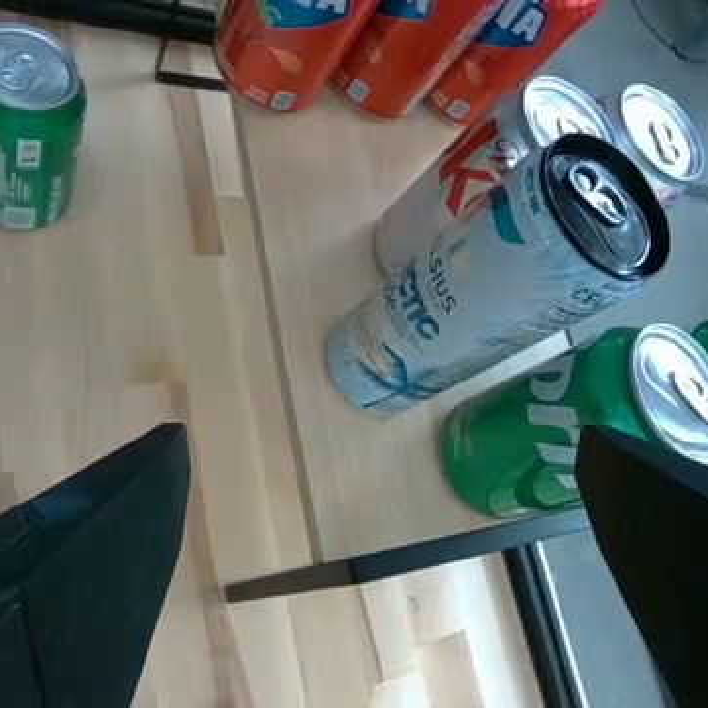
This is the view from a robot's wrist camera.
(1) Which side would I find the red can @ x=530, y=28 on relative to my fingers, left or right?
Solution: right
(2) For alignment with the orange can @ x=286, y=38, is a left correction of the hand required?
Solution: yes
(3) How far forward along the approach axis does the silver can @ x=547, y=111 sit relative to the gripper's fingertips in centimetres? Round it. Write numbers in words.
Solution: nineteen centimetres
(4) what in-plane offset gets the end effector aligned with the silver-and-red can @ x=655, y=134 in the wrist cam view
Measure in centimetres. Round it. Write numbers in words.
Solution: fourteen centimetres to the right, four centimetres up
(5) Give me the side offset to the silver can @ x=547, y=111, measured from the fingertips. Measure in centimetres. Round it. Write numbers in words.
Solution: eight centimetres to the right
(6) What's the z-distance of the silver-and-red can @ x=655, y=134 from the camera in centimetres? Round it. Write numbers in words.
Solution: thirty centimetres
